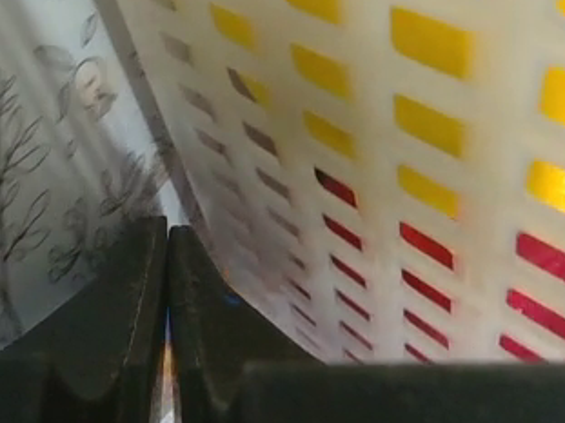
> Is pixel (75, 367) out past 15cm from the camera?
No
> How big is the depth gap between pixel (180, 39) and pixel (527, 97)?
Pixel (180, 39) is 3.7cm farther back.
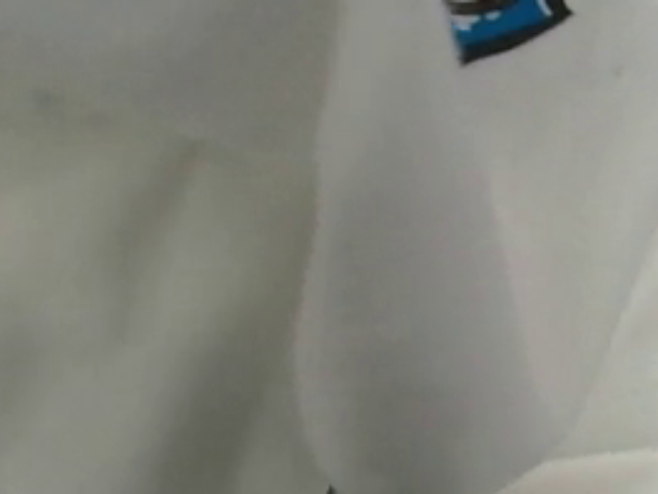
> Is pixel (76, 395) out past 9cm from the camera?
Yes
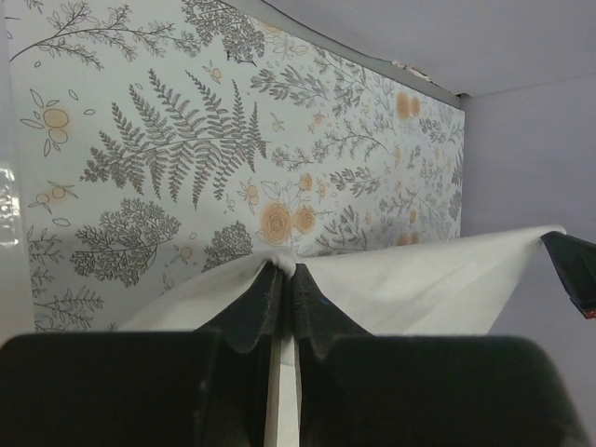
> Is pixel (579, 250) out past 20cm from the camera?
Yes
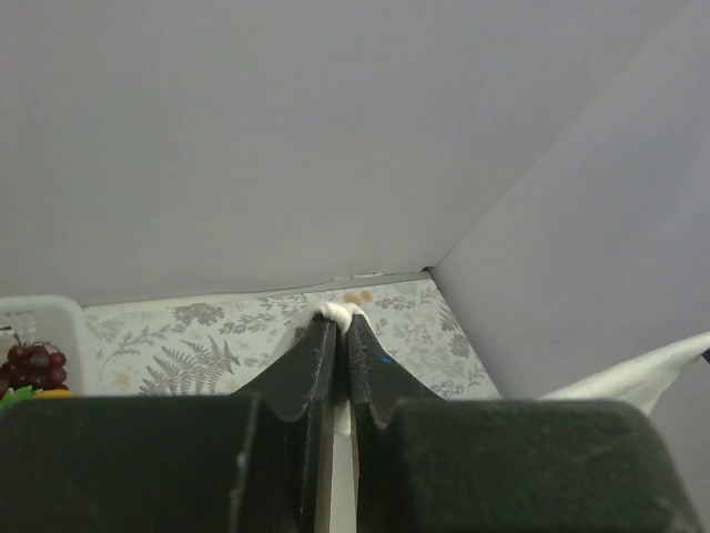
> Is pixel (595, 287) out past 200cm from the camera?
No
